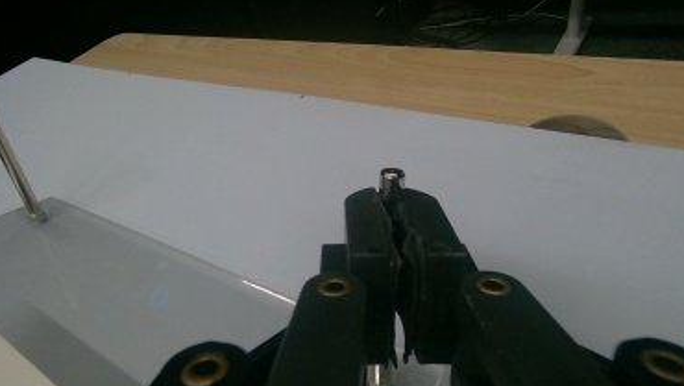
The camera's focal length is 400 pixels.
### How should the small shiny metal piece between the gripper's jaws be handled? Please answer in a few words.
Grip it firmly but gently.

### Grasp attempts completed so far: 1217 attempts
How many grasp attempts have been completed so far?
A total of 1217 grasp attempts have been completed so far.

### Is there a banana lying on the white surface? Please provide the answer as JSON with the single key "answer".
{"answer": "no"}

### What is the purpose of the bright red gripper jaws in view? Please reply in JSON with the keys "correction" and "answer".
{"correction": "The gripper jaws are black, not bright red.", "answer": "They are used for grasping objects."}

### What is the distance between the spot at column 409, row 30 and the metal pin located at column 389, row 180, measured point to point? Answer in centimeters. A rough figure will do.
161 centimetres

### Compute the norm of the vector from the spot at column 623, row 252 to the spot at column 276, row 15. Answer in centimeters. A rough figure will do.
134 centimetres

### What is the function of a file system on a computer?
A file system organises how data is stored on and retrieved from a storage device.

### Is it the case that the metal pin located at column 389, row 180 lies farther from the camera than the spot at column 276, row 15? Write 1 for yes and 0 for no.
0

